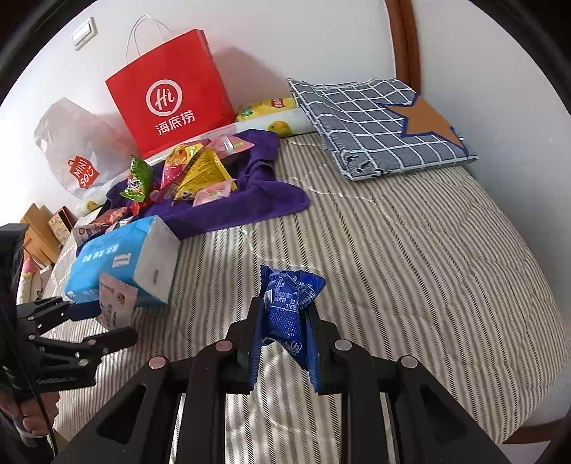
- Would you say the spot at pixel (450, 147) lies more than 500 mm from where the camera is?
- no
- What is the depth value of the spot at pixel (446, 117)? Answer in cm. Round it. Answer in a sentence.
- Relative to the camera, the spot at pixel (446, 117) sits at a depth of 34 cm.
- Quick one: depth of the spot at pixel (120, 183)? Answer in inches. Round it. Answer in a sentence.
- The depth of the spot at pixel (120, 183) is 15 in.
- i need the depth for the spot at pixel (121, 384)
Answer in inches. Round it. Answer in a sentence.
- The spot at pixel (121, 384) appears at a camera distance of 6 in.
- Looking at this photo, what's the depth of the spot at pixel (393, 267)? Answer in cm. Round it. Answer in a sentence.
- From where the picture was taken, the spot at pixel (393, 267) is about 18 cm away.
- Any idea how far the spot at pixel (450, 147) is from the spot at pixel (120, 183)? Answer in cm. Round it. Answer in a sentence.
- The distance from the spot at pixel (450, 147) to the spot at pixel (120, 183) is 64 cm.
